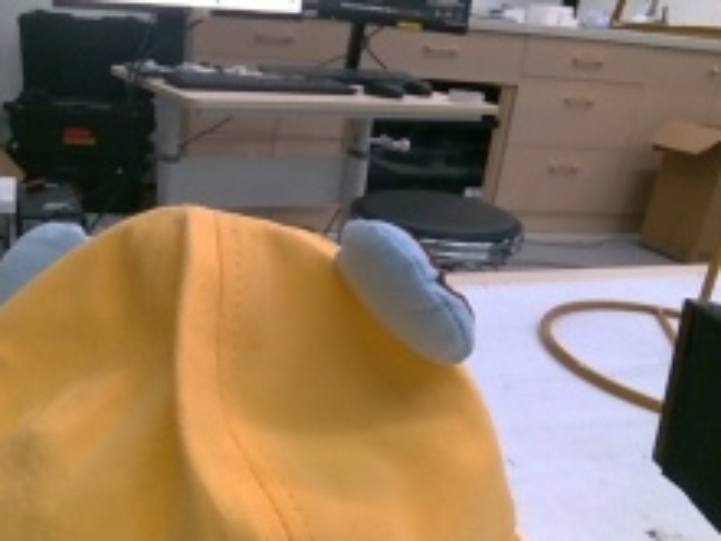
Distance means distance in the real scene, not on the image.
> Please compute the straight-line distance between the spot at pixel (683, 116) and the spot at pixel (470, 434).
339.4 cm.
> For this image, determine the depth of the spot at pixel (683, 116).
325.2 cm.
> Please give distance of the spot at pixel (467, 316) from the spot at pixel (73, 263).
11.1 cm.
